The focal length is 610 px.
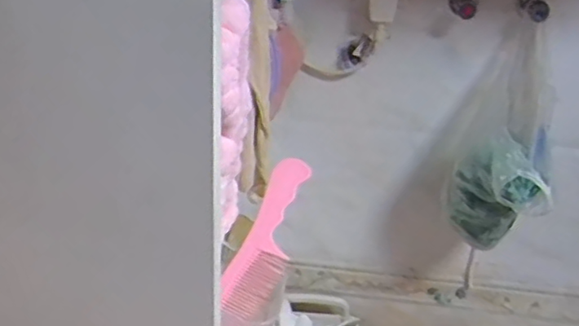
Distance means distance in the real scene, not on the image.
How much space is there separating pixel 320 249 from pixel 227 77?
2.820 feet

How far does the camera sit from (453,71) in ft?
3.264

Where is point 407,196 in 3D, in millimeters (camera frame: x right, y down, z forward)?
(219, 63, 1124)

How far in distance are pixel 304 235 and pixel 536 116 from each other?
0.485 metres

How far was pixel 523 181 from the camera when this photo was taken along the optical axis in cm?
89.1

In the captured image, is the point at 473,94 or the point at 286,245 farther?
the point at 286,245

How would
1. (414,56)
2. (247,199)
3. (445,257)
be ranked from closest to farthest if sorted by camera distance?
(247,199)
(414,56)
(445,257)

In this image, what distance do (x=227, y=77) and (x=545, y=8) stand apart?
67.1 centimetres

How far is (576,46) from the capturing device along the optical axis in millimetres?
969

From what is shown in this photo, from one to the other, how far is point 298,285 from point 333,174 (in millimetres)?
287

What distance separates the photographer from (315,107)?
105.5cm

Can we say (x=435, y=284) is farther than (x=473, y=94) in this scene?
Yes

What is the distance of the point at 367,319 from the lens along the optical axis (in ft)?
4.237

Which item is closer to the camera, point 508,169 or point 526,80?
point 508,169

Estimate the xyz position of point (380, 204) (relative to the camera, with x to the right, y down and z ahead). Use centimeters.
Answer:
(17.1, 7.8, 114.2)

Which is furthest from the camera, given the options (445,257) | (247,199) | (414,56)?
(445,257)

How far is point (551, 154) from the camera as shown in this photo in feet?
3.261

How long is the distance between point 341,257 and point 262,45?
63.9 centimetres

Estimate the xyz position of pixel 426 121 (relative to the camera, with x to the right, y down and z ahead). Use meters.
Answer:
(0.237, -0.073, 1.046)

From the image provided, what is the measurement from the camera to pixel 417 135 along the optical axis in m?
1.065

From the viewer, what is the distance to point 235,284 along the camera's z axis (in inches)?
22.70

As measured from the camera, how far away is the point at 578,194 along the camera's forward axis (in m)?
1.074

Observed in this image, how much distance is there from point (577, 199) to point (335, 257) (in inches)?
18.30
